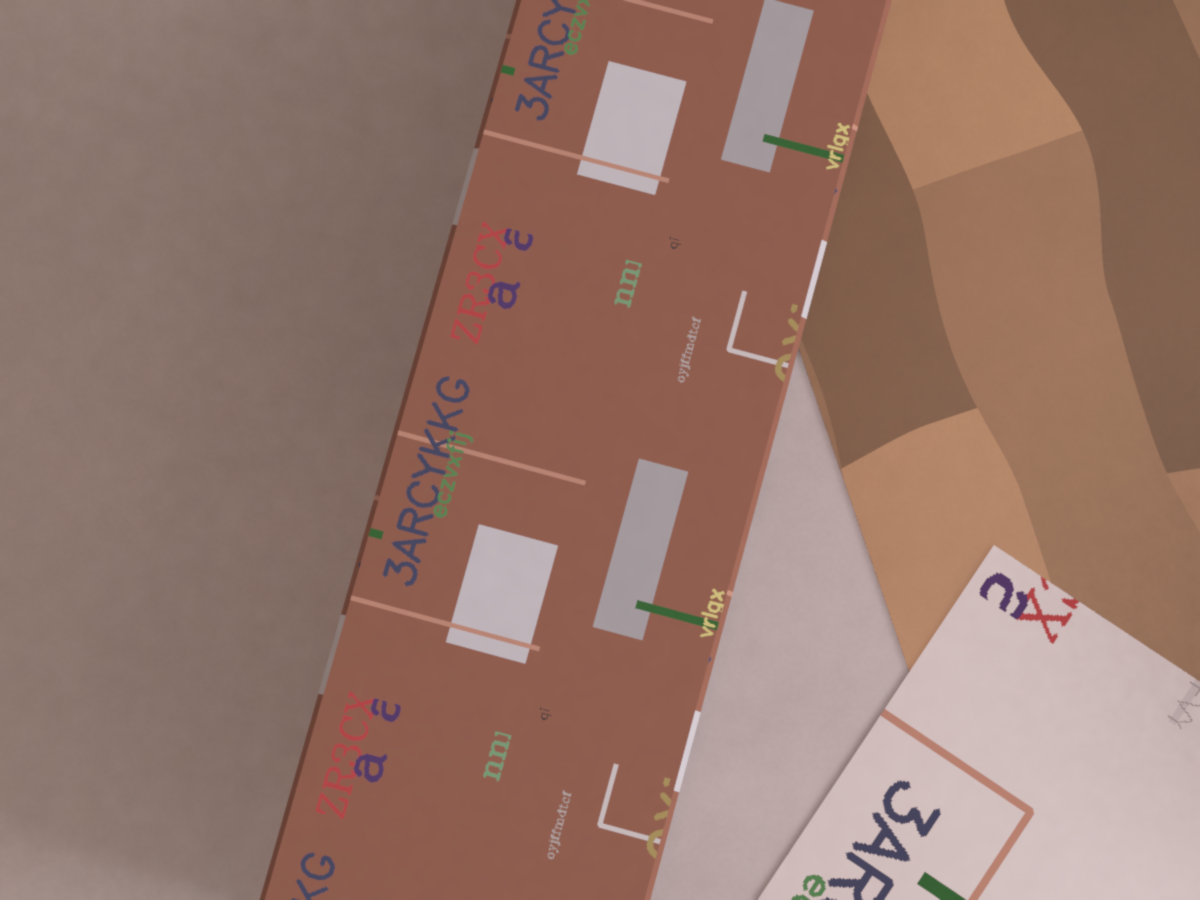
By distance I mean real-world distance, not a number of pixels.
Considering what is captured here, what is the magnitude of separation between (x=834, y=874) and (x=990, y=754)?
0.121ft

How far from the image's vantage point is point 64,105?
680mm

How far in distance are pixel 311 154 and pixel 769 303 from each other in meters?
0.189

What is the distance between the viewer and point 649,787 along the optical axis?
50.0cm

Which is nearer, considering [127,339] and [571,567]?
[571,567]

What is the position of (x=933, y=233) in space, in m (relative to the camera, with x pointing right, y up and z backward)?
(0.064, 0.041, -0.675)

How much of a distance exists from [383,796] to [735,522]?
0.064m

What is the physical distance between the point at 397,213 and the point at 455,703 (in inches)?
7.62

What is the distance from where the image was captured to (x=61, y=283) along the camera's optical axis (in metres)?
0.674

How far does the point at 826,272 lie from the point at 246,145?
0.374 feet

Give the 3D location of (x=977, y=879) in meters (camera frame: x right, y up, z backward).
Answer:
(0.070, -0.080, -0.655)

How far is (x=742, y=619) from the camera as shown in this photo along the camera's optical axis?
26.14 inches

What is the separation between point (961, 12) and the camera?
26.82 inches

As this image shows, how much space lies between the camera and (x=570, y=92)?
0.515 m

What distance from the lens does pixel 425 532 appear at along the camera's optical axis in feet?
1.658

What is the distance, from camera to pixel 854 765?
659 millimetres

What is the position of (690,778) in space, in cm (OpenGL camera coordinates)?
(1.7, -6.1, -65.9)

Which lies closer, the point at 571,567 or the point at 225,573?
the point at 571,567

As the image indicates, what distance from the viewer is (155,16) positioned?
682 millimetres
